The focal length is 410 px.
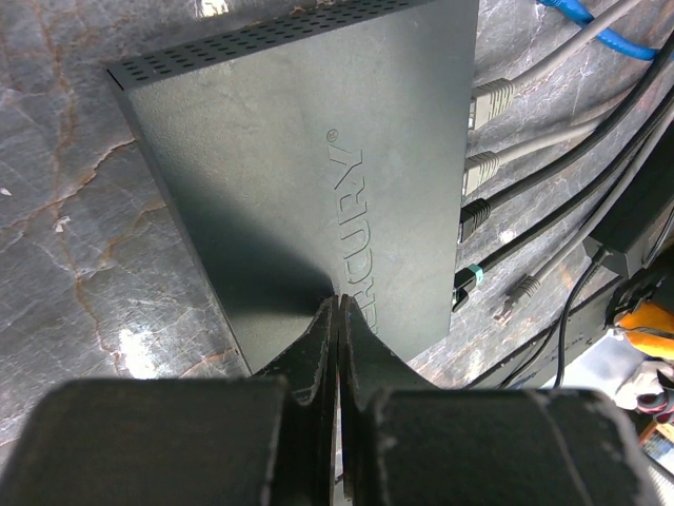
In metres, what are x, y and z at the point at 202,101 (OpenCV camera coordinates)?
(-0.031, -0.033, 0.090)

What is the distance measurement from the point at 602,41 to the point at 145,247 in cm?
22.8

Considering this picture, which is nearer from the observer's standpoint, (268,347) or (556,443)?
(556,443)

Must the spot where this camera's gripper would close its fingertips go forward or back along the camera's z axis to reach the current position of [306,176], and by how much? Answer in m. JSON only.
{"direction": "back", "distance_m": 0.034}

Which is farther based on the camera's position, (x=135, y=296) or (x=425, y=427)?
(x=135, y=296)

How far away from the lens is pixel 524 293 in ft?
0.991

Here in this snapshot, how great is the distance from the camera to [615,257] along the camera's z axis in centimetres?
30.5

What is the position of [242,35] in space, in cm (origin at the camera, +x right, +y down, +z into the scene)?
(-2.5, -5.5, 10.4)

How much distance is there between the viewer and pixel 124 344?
0.140 meters

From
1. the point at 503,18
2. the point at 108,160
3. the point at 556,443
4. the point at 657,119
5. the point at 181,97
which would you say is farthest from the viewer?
the point at 657,119

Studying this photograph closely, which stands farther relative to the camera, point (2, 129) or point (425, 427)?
point (2, 129)

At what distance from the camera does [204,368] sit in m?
0.168

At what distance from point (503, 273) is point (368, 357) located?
214 mm

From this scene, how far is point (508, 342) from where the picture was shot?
35.3 cm

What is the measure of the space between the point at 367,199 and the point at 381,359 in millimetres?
59

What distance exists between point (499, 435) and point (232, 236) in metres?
0.092

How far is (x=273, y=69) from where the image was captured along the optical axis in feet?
0.311

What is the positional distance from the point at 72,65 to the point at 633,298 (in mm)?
567

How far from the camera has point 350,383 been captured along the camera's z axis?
0.078 metres

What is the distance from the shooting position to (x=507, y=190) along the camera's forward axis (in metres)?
0.207

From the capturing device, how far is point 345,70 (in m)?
0.105

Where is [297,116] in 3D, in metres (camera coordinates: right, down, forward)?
(-0.011, -0.035, 0.104)

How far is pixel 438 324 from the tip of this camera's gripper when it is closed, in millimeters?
77

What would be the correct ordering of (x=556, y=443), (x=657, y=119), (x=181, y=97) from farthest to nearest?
(x=657, y=119) > (x=181, y=97) > (x=556, y=443)

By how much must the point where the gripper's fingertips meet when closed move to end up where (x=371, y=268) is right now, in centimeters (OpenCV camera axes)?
(1.2, -1.4, 0.3)

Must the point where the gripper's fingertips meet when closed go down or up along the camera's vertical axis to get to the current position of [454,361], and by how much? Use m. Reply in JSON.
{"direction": "down", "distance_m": 0.061}

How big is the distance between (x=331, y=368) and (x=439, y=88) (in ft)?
0.295
